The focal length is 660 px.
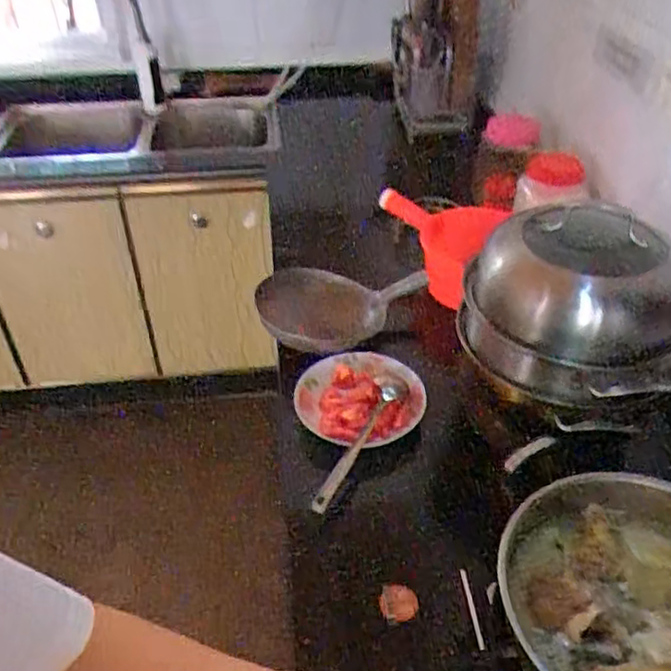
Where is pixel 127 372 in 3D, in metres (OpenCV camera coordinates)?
(-0.649, 0.116, 2.057)

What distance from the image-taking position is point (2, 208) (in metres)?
1.599

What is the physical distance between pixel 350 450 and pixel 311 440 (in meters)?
0.059

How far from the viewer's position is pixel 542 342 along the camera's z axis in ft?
2.454

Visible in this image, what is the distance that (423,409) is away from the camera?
2.871 feet

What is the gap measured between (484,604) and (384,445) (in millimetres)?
224

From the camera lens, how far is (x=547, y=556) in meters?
0.600

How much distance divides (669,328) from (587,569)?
273 mm

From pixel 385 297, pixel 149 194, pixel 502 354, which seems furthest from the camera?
pixel 149 194

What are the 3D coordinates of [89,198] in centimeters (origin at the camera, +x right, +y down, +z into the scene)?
(-58.8, -32.8, 157.8)

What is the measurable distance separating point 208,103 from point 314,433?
104.1cm

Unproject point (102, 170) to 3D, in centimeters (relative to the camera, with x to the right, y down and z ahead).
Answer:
(-55.6, -39.3, 157.6)

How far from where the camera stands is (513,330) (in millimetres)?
761

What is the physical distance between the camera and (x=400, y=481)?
85.2cm

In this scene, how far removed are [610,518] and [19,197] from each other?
145.1cm

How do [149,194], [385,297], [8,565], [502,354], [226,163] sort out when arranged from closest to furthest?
[8,565] → [502,354] → [385,297] → [226,163] → [149,194]

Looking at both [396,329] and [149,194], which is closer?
[396,329]

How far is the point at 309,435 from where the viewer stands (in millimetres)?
872

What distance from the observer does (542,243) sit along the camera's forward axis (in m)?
0.737

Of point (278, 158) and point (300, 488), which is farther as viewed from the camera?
point (278, 158)

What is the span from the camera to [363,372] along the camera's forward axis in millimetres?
929

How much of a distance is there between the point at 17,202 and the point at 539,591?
146.3 centimetres
